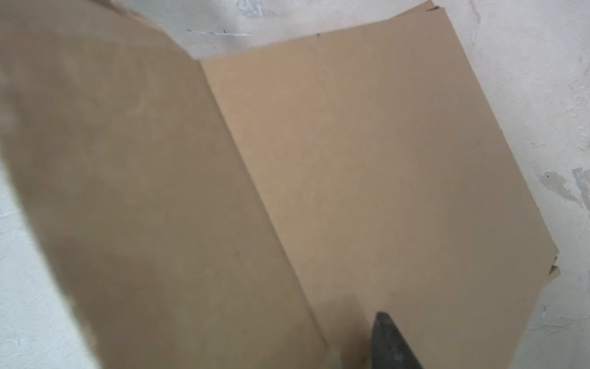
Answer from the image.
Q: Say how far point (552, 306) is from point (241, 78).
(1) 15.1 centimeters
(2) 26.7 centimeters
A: 2
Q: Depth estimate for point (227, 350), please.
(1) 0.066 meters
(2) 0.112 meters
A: 1
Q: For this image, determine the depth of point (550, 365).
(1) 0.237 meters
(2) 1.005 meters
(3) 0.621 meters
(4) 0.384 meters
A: 1
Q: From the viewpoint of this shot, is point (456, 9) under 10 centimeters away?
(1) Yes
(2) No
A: 2
